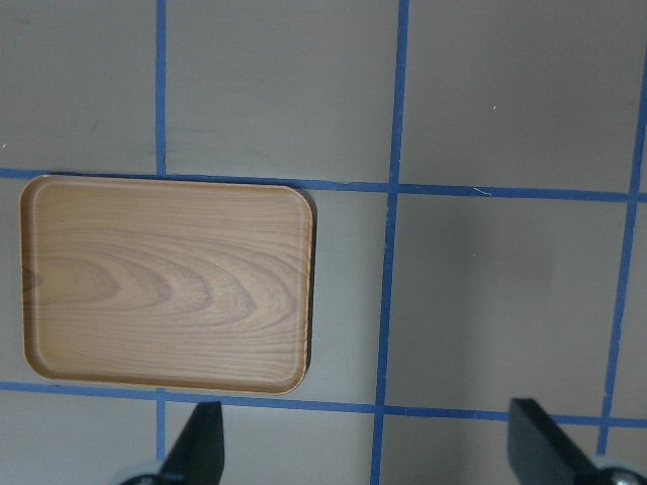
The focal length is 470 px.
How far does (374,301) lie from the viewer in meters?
0.500

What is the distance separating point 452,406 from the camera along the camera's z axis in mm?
509

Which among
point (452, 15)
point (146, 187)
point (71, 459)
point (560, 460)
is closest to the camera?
point (560, 460)

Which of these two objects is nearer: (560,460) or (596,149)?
(560,460)

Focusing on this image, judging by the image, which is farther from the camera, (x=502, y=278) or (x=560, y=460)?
(x=502, y=278)

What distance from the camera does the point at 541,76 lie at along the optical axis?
0.466 m

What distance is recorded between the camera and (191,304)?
1.664ft

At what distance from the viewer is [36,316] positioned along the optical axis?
0.515m

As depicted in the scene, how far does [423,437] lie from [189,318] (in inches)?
11.27

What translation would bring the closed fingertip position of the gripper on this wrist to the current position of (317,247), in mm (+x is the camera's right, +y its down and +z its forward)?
(-21, -55, 335)

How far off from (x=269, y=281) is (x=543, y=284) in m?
0.288

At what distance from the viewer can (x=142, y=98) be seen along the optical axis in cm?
48.6

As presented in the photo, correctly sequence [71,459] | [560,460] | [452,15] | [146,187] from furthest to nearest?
[71,459] → [146,187] → [452,15] → [560,460]

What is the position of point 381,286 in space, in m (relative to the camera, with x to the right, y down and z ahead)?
(0.059, 0.045, 0.497)

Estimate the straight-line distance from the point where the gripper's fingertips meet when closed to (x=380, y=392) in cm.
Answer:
36.9

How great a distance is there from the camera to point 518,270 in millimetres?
489

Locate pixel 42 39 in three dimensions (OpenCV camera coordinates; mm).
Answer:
(-293, -212, 483)

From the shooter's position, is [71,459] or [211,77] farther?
[71,459]

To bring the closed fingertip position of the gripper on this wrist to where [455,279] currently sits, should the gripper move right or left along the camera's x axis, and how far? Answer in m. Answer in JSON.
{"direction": "right", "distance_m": 0.124}

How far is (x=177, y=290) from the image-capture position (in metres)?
0.506

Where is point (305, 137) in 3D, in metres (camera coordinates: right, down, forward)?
(-0.021, -0.110, 0.483)

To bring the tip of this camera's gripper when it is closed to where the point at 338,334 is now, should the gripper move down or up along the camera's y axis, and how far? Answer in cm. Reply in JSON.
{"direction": "down", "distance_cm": 4.0}

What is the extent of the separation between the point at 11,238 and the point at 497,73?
54.0cm

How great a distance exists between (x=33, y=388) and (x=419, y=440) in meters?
0.435

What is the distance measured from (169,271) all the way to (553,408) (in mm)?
439

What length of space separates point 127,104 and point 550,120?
0.432m

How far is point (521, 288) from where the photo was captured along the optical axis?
491 mm
